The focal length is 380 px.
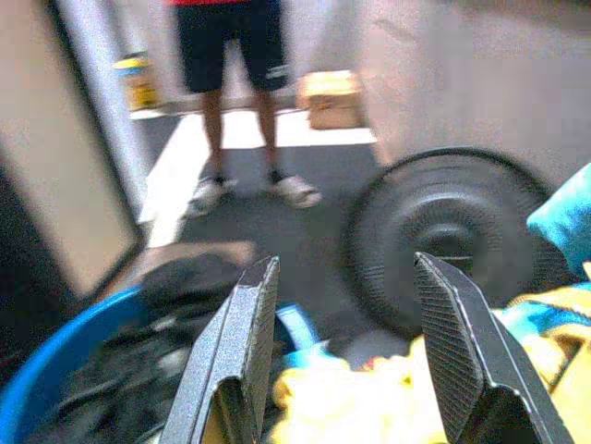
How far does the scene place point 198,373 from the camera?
0.071m

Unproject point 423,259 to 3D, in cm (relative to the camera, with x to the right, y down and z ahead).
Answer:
(3.5, 1.0, 10.7)

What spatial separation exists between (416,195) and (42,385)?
0.524 m

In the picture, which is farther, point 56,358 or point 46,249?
point 46,249

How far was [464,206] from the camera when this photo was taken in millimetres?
557

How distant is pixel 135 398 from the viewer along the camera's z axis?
415 millimetres

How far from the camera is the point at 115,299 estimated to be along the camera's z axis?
475 millimetres

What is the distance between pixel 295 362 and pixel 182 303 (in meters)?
0.167

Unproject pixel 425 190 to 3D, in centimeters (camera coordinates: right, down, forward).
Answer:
(19.0, -5.0, 56.1)

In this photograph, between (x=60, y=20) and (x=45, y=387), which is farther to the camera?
(x=60, y=20)

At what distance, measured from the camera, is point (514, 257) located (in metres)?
0.562

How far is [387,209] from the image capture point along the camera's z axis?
1.899 ft

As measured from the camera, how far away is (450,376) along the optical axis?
81 mm

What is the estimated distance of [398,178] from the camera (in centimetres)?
56.0

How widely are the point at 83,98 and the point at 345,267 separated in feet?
2.877

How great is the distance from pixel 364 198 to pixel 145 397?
392mm

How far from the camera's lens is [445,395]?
0.083 metres

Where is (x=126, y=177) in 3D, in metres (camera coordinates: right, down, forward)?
(-0.548, -0.149, 1.206)

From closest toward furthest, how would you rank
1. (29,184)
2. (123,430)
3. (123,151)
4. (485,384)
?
1. (485,384)
2. (123,430)
3. (29,184)
4. (123,151)

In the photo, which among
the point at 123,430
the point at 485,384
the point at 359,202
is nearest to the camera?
the point at 485,384

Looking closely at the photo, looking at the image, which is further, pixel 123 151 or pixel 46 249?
pixel 123 151

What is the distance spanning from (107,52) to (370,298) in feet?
3.448

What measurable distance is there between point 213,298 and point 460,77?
0.882 meters
